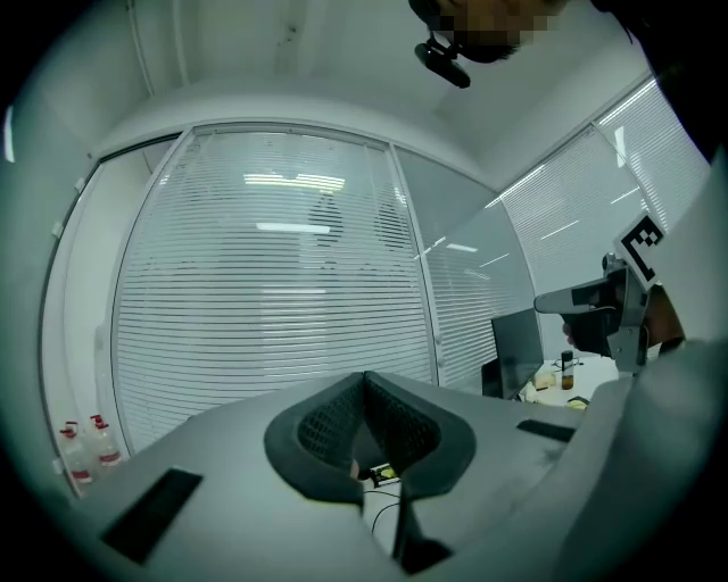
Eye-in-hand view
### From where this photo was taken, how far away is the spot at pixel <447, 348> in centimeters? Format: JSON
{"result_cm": 69}

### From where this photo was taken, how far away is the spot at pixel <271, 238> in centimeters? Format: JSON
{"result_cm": 59}

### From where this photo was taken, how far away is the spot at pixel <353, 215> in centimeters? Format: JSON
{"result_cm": 74}

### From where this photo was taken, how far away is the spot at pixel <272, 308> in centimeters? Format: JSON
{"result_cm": 53}

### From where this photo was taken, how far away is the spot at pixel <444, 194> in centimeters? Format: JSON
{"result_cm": 100}

